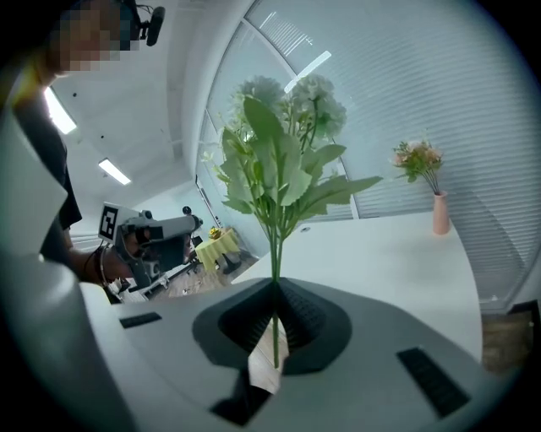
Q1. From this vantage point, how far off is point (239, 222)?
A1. 207 cm

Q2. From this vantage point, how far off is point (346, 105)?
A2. 39 cm

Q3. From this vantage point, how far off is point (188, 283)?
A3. 247 cm

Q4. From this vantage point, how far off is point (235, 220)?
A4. 221 cm

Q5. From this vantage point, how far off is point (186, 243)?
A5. 21 cm

